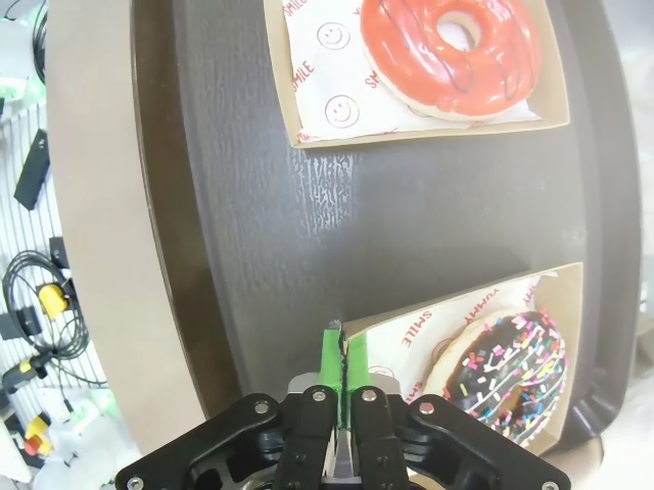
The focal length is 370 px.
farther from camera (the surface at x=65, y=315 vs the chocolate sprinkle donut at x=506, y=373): The surface at x=65, y=315.
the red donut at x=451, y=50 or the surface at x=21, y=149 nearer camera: The red donut at x=451, y=50.
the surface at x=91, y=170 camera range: 0.402 m.
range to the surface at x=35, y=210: 0.553 m.
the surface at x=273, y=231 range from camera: 0.193 m.
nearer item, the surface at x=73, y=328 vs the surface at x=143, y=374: The surface at x=143, y=374.
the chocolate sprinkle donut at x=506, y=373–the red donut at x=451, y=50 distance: 0.154 m.
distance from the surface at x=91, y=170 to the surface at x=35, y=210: 0.303 m.
